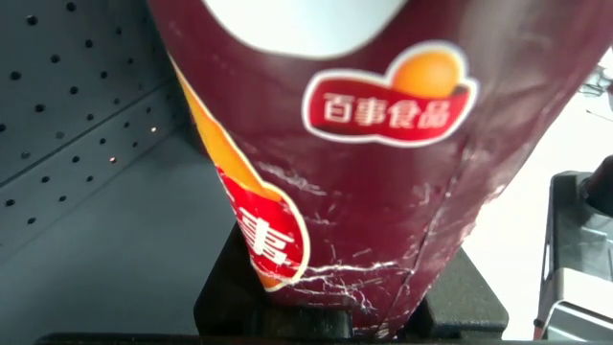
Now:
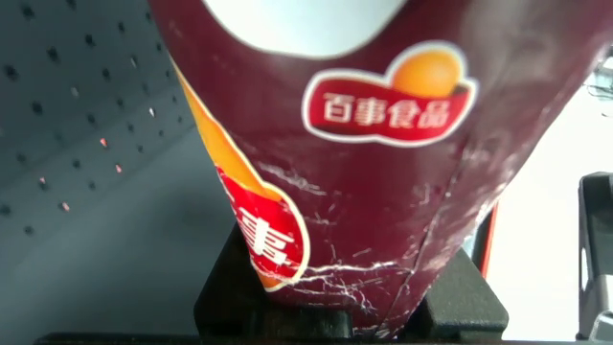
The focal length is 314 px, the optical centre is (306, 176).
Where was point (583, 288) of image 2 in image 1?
[545, 278]
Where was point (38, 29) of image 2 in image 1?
[41, 36]
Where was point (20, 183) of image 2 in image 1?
[24, 178]
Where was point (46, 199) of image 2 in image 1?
[47, 193]
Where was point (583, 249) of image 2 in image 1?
[548, 244]
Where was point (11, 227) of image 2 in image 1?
[16, 219]
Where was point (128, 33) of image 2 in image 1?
[125, 36]
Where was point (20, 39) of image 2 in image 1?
[24, 46]
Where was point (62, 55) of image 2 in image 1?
[63, 59]
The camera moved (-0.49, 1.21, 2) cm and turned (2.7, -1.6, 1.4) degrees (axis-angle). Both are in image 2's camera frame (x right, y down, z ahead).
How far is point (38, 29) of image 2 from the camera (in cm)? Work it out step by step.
In image 1: (41, 36)
Lens distortion: small
Without the rotation = (41, 36) rotated by (-2.7, 1.6, -1.4) degrees = (57, 62)
Shift in y = 62 - 29 = 33 px
Pixels from centre = 62 - 176 = -114 px
Depth = (focal length * move down - pixels from centre * move ahead) / shift = (314 * 1.21 - (-114) * 2) / 33 = (379.94 - (-228)) / 33 = 607.94 / 33 = 18.4 cm
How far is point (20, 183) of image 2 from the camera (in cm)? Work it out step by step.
In image 1: (24, 178)
Lens distortion: small
Without the rotation = (24, 178) rotated by (-2.7, 1.6, -1.4) degrees = (39, 199)
Shift in x = 39 - 20 = 19 px
Pixels from centre = 39 - 306 = -267 px
Depth = (focal length * move right - pixels from centre * move ahead) / shift = (314 * (-0.49) - (-267) * 2) / 19 = (-153.86 - (-534)) / 19 = 380.14 / 19 = 20.0 cm
